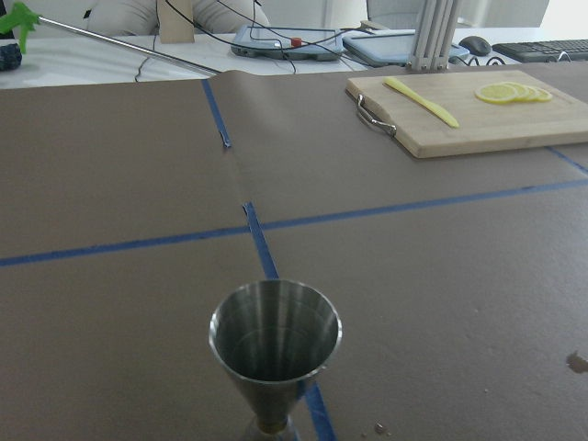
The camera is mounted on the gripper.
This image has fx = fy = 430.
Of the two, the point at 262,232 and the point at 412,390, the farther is the point at 262,232.
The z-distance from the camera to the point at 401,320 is 12.1 inches.
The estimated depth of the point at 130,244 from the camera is 14.1 inches.
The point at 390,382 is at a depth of 10.6 inches.
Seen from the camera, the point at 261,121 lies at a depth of 22.3 inches.
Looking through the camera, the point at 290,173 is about 18.3 inches away.
